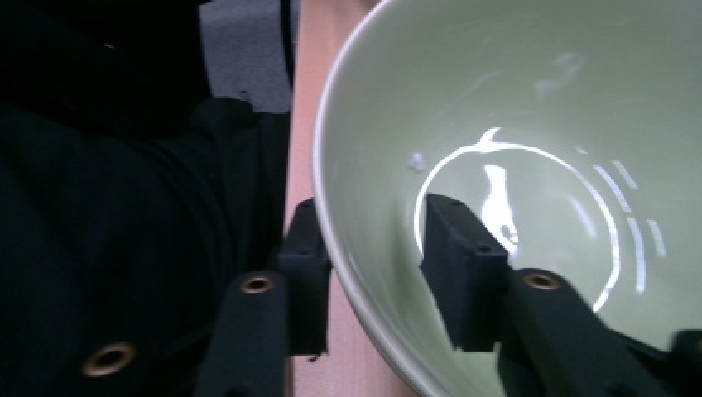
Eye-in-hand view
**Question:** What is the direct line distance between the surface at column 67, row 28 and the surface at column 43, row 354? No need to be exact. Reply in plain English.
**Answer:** The estimated distance from the surface at column 43, row 354 to the surface at column 67, row 28 is 10 inches.

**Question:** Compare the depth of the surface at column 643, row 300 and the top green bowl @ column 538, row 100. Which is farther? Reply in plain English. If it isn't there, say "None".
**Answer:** Comparing the top green bowl @ column 538, row 100 and the surface at column 643, row 300, the more distant object is the top green bowl @ column 538, row 100.

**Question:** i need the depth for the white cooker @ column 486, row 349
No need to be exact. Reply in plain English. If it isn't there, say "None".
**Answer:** None

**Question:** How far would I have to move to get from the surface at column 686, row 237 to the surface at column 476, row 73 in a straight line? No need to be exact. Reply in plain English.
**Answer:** The Euclidean distance from the surface at column 686, row 237 to the surface at column 476, row 73 measures 4 inches.

